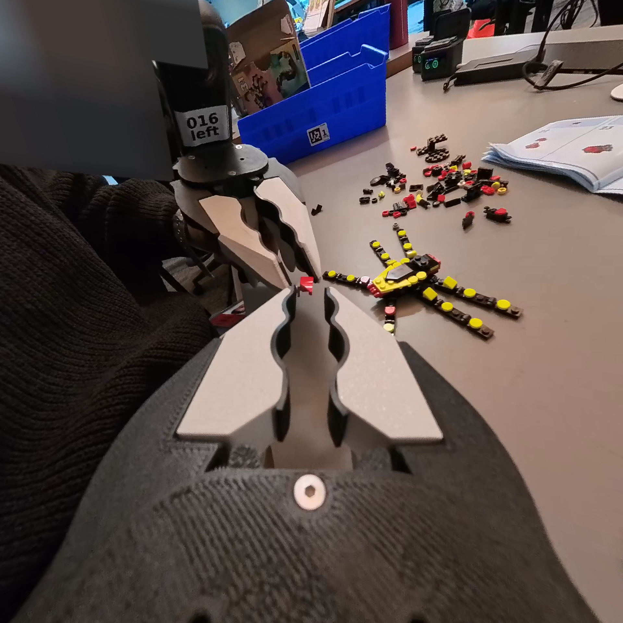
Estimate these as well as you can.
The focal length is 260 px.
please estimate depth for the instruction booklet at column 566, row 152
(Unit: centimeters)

26.8

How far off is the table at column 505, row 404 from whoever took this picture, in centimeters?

16.2

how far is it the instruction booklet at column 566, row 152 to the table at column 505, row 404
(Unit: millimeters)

283

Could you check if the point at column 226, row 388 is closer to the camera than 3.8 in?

Yes.

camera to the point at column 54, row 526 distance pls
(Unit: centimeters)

13.7

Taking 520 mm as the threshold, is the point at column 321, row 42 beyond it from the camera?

Yes.

